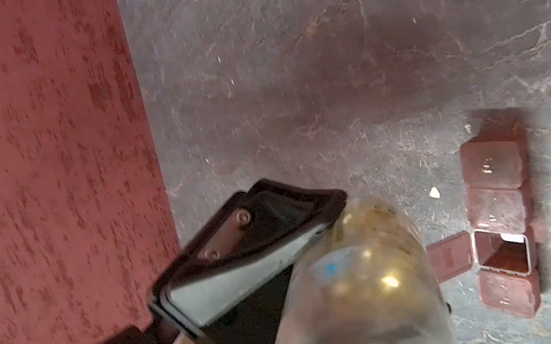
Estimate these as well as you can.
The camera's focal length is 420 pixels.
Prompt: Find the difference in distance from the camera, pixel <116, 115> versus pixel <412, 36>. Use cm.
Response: 45.6 cm

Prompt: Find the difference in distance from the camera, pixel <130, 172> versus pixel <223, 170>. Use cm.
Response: 20.1 cm

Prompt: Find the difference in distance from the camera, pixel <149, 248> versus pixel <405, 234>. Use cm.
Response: 67.7 cm

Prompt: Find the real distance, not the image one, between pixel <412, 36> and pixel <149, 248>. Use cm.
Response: 63.6 cm

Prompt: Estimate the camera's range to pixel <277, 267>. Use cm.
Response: 15.5 cm

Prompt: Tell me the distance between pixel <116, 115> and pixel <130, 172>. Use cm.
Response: 9.0 cm

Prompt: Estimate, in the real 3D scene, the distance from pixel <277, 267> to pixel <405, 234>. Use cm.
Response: 4.9 cm

